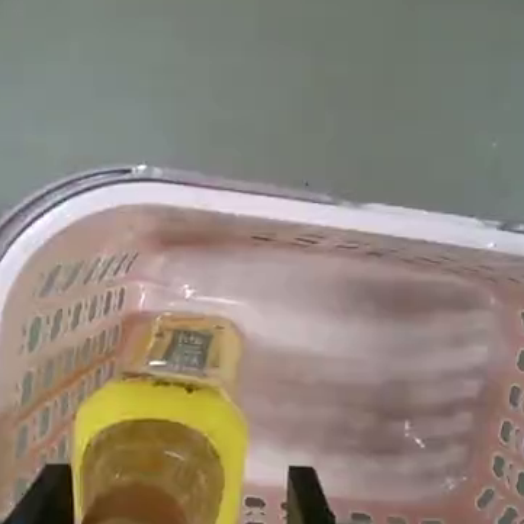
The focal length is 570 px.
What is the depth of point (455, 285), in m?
0.343
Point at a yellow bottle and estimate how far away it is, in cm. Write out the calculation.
Position in the image: (158, 436)
Edge pixels: (74, 463), (243, 463)
Size in pixels = 243 - 74 = 169 px
Actual size ~ 5.6 cm
Depth = focal length * actual size / size in pixels = 570 * 5.6 / 169 = 18.9 cm
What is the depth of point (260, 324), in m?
0.350
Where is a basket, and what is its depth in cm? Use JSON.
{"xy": [468, 373], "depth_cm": 34.9}
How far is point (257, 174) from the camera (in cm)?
34.8
